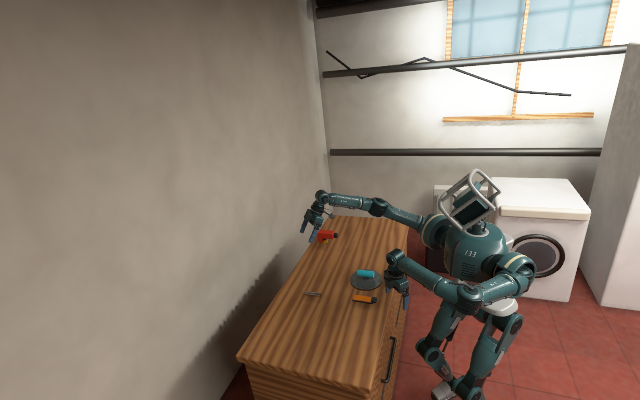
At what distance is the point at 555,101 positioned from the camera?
3.036 m

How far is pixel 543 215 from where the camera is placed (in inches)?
94.58

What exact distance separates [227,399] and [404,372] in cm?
120.0

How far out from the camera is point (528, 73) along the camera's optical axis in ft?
9.890

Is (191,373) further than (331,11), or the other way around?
(331,11)

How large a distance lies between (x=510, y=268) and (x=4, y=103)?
1838 millimetres

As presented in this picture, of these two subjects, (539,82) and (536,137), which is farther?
(536,137)

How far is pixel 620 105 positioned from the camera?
2443 millimetres

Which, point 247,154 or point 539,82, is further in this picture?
point 539,82

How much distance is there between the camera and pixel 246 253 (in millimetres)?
2472

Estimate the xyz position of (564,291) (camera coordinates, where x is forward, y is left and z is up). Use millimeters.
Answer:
(2626, -1904, -712)

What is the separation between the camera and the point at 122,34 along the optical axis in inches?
57.63

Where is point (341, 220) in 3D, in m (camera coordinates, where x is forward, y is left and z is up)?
(2.569, -0.164, -0.156)

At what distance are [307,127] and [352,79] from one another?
28.41 inches

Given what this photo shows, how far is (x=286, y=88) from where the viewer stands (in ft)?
9.660

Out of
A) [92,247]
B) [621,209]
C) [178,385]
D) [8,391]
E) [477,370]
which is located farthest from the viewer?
[621,209]

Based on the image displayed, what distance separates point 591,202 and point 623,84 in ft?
3.142

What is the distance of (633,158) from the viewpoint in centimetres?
223.6

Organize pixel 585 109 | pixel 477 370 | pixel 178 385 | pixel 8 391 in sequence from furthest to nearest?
1. pixel 585 109
2. pixel 178 385
3. pixel 477 370
4. pixel 8 391

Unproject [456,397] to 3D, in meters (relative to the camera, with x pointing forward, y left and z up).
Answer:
(2.091, -0.846, -1.225)

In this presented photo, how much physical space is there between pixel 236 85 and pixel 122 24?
2.788 ft

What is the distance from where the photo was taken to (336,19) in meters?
3.354

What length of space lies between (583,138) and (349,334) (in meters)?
2.982
